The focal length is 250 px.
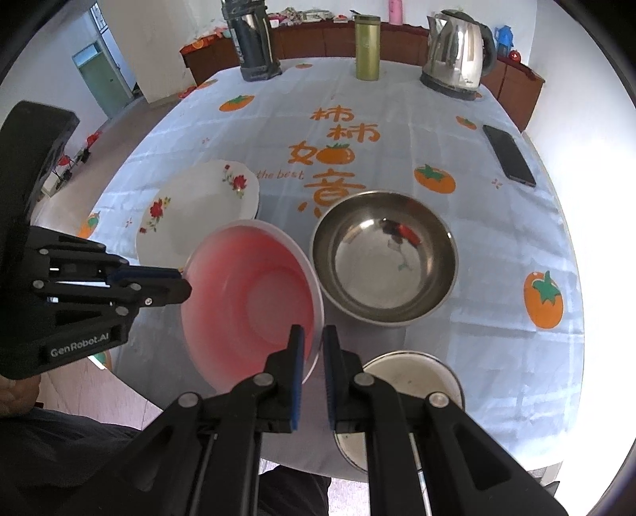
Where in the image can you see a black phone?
[509, 155]

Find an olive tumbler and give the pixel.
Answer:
(367, 48)

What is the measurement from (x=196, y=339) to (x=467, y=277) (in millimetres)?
272

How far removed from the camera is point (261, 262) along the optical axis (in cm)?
17.3

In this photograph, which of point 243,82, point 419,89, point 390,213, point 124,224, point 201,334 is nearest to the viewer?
point 201,334

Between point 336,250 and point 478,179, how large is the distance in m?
0.267

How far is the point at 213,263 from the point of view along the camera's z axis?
0.537 feet

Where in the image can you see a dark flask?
(254, 44)

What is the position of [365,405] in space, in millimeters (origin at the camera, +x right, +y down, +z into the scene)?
(18, 44, 70)

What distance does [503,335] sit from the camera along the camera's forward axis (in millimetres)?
197

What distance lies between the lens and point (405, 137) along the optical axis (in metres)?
0.334

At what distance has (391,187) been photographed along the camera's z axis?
0.955ft

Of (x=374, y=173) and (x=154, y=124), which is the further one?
(x=154, y=124)

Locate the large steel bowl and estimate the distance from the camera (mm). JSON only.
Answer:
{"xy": [384, 258], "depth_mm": 235}

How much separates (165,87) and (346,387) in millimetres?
4184

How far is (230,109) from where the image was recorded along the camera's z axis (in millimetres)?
450

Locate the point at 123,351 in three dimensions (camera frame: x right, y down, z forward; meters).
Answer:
(-0.253, 0.108, 0.242)

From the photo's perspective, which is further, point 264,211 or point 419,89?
point 419,89

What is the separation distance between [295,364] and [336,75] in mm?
672

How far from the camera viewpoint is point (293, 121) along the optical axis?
38.4 centimetres

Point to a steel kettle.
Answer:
(457,52)

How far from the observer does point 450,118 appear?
1.172ft
